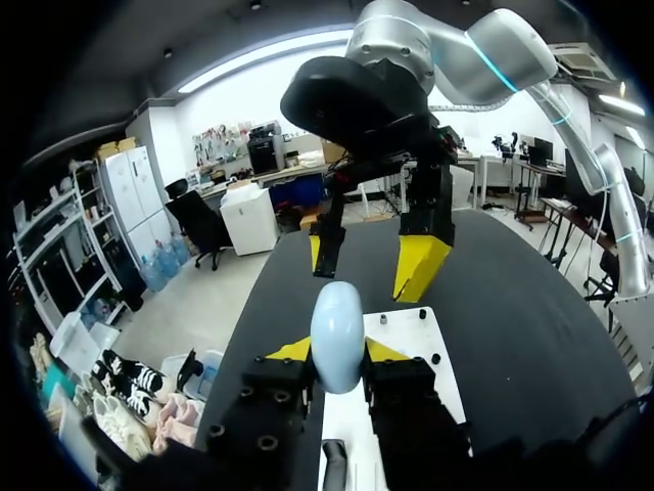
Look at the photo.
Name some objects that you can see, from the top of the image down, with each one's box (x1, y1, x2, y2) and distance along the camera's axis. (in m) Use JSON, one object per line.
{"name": "cardboard box", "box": [321, 138, 345, 164], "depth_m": 2.136}
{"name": "black office chair", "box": [166, 179, 233, 271], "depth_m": 2.057}
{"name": "cardboard box", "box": [299, 213, 318, 230], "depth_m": 2.387}
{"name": "white board", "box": [318, 307, 466, 491], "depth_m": 0.279}
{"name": "clear plastic bin", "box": [160, 350, 223, 402], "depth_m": 0.750}

